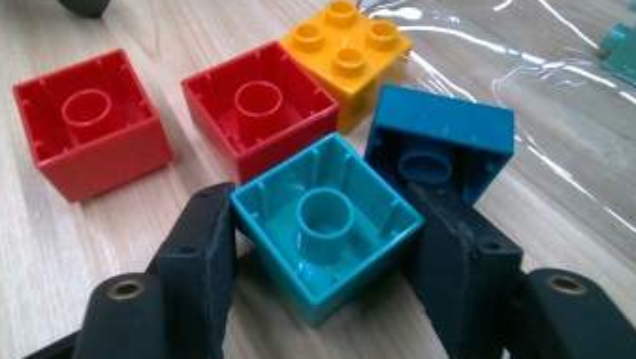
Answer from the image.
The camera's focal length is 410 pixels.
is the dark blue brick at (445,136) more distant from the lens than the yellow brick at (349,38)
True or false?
False.
